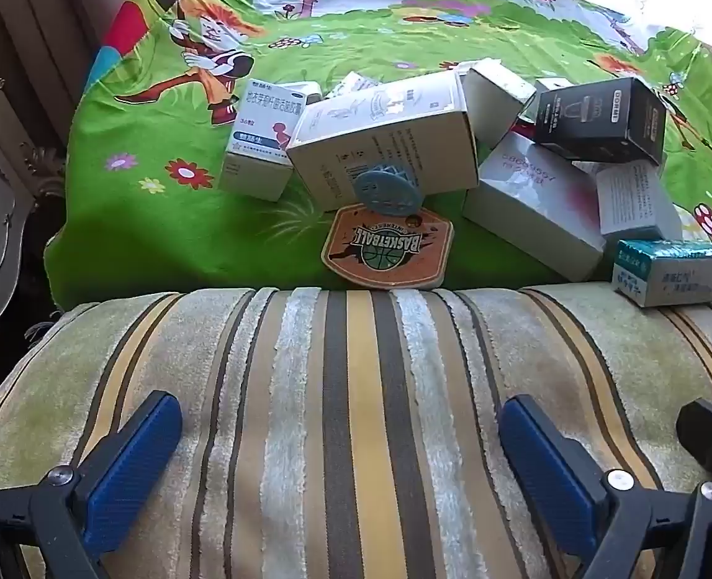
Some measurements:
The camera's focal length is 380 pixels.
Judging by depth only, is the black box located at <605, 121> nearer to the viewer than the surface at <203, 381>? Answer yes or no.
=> no
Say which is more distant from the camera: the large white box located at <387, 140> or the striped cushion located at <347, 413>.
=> The large white box is more distant.
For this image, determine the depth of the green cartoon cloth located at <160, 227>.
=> Roughly 8.1 in.
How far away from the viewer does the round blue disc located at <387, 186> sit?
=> That's 7.3 in.
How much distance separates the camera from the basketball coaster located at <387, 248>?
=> Somewhere near 7.9 in.
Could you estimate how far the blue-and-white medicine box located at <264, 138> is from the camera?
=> Its depth is about 8.0 in.
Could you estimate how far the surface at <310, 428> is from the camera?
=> It's about 4.2 in away.
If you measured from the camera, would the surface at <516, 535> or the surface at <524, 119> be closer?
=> It's the surface at <516, 535>.
